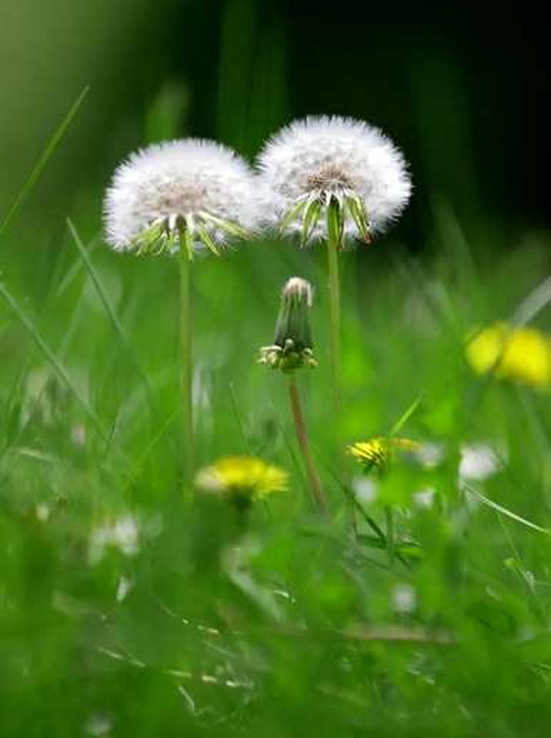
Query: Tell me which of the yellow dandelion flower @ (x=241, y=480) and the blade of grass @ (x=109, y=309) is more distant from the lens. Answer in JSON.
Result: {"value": "blade of grass"}
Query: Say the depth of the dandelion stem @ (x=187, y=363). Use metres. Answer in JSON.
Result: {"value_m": 0.613}
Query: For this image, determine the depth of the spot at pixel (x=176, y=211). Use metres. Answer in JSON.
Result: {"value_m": 0.625}
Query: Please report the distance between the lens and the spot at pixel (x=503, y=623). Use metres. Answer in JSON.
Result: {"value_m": 0.557}
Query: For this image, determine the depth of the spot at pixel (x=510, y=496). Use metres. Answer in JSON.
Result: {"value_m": 0.679}
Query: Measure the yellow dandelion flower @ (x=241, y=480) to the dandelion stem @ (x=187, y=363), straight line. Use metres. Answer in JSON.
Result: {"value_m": 0.045}
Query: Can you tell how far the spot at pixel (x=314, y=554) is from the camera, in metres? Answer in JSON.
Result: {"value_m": 0.585}
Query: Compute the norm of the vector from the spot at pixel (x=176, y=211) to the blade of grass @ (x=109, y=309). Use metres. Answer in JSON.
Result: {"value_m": 0.066}
